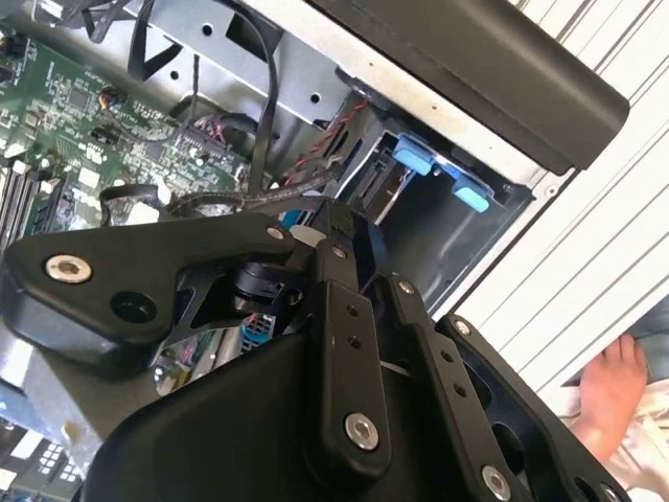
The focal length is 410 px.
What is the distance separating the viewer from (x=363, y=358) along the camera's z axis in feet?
0.26

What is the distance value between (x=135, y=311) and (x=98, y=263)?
0.01 m

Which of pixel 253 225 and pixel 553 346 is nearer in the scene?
pixel 253 225

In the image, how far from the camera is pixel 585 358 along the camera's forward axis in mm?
441

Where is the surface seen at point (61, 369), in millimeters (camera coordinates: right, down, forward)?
(-42, 18, 63)

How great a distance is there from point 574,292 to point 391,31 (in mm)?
355

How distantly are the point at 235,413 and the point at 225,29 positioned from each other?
192mm

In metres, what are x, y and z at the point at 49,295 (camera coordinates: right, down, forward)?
(-0.043, 0.007, 0.061)

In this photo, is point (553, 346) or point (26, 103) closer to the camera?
point (26, 103)

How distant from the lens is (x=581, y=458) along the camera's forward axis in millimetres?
87

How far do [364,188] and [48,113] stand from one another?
0.25 metres

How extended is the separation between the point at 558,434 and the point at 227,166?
27.5 centimetres

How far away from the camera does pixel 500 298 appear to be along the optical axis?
15.70 inches

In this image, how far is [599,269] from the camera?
1.265 feet

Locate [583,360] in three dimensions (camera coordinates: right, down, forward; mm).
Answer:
(270, 119, 443)

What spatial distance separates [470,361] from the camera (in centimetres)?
10.9

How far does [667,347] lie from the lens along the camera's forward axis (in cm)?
64.8

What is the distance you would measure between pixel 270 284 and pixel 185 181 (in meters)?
0.24

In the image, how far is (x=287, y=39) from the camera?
0.20 metres

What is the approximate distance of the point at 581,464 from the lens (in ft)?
0.28

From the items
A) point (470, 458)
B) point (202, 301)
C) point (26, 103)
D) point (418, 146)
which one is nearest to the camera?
point (470, 458)

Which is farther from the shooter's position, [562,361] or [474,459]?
[562,361]

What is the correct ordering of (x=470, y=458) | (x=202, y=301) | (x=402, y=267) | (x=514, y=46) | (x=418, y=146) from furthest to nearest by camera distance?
1. (x=402, y=267)
2. (x=418, y=146)
3. (x=514, y=46)
4. (x=202, y=301)
5. (x=470, y=458)
